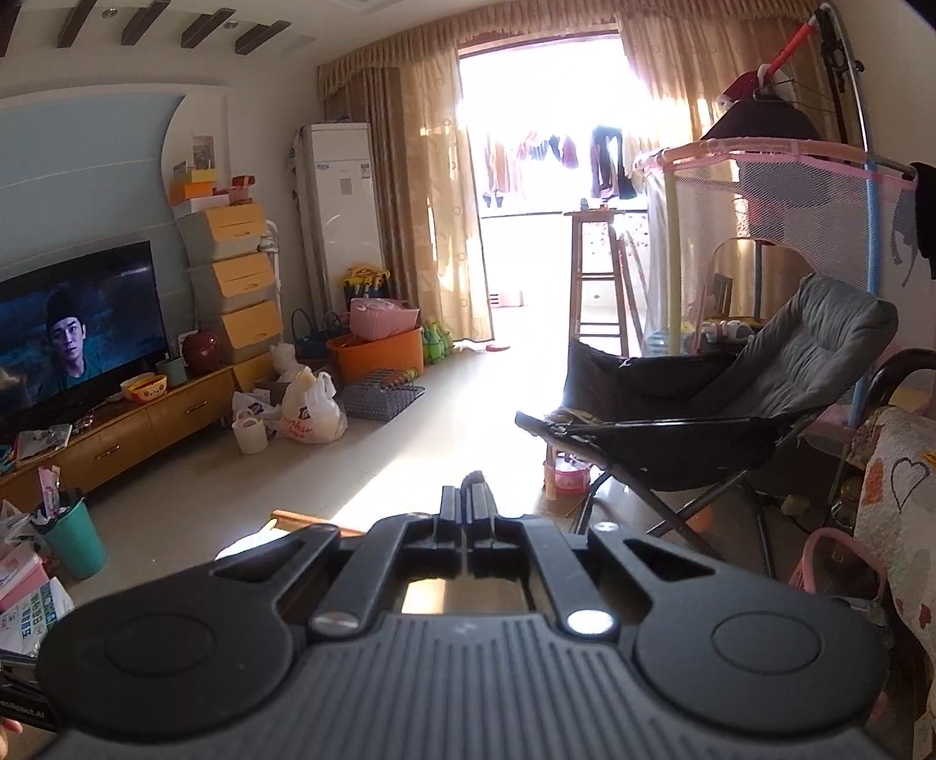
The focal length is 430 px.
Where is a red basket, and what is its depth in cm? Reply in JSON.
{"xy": [375, 317], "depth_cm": 219.2}
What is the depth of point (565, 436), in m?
0.742
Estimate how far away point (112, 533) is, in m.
1.183
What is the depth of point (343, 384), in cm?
213.3
